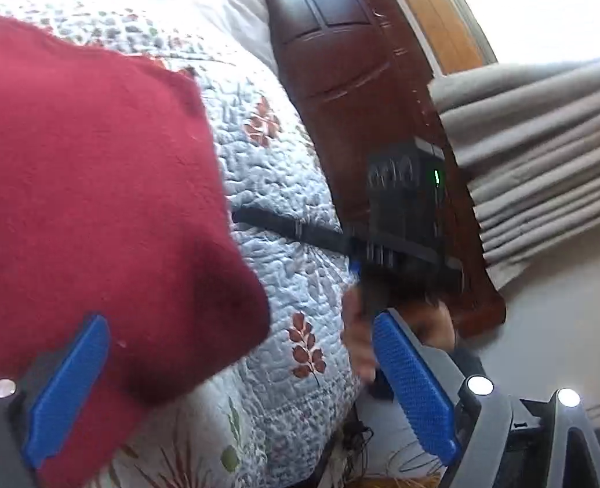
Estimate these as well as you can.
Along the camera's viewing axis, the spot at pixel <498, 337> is 1064 millimetres out.
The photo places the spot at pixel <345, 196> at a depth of 1033 millimetres.
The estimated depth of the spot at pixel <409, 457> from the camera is 1264 millimetres.
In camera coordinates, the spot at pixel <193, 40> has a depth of 391 millimetres.
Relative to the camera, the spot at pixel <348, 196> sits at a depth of 1031 millimetres.
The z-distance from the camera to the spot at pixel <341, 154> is 1014 millimetres.
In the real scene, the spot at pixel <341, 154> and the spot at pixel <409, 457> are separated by 1236 millimetres, point to point.
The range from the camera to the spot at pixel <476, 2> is 935 millimetres.
